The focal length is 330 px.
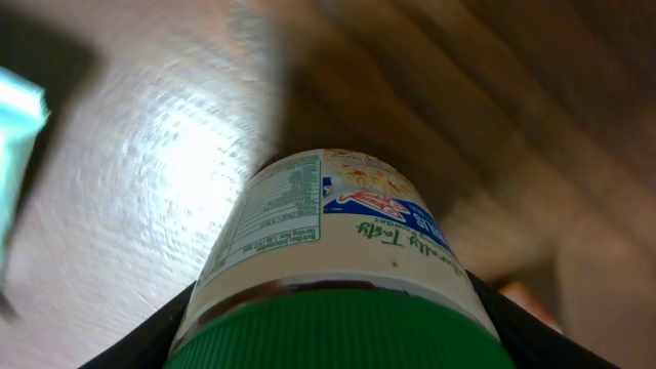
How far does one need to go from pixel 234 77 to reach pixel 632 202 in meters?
0.140

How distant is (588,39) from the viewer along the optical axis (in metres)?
0.092

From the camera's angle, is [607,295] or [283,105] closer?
[283,105]

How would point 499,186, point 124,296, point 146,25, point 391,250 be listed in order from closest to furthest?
point 391,250 < point 146,25 < point 499,186 < point 124,296

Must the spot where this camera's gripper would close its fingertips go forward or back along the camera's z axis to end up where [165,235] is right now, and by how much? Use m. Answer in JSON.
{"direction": "forward", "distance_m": 0.024}

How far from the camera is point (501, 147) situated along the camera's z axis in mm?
105

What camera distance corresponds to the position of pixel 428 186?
111 millimetres

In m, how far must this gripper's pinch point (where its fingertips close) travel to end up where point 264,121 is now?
0.057

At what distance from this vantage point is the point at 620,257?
0.126m

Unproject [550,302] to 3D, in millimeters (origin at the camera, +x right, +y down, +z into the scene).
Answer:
(93, 50, 136)

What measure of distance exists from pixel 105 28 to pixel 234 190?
5.7 centimetres

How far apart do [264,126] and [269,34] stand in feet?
0.085

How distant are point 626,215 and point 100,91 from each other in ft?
0.587

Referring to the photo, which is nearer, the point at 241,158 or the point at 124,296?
the point at 241,158

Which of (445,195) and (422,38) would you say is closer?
(422,38)

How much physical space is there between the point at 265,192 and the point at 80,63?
6.5 cm

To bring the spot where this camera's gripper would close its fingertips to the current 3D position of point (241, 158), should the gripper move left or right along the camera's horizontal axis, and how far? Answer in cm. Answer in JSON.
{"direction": "left", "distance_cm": 2.6}

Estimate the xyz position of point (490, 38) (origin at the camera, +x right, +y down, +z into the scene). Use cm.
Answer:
(4.6, -4.0, 9.1)

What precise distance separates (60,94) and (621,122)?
17.0 cm

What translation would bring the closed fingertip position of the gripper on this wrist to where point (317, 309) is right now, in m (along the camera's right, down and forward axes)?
(-0.001, -0.016, -0.044)

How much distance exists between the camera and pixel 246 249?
68mm

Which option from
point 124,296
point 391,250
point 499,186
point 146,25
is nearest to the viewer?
point 391,250

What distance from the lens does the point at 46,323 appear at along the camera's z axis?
0.137 meters

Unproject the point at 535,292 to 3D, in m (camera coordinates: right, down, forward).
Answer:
(0.085, 0.044, 0.133)

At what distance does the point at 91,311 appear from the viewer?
0.442 ft

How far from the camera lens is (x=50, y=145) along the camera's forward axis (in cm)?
10.3

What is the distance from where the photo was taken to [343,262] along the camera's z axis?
58 mm
